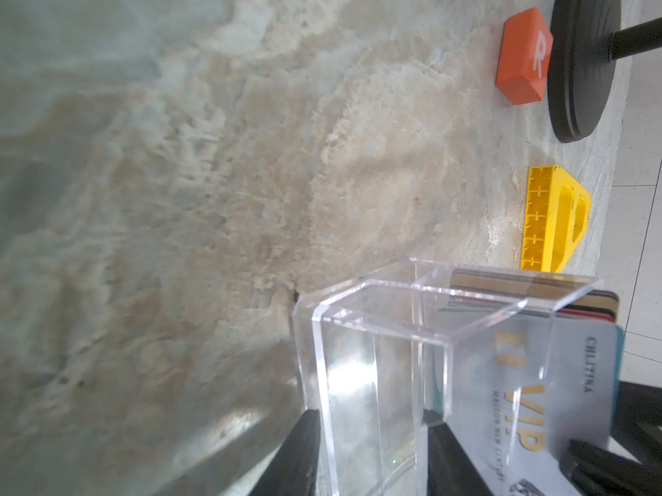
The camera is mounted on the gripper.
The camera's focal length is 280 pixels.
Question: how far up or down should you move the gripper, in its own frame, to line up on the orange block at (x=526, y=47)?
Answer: 11.8cm up

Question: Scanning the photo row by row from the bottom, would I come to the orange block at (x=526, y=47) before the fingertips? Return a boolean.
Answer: false

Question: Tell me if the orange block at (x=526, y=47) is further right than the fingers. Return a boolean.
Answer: true

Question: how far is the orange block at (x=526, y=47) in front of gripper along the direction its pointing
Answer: 12.3cm

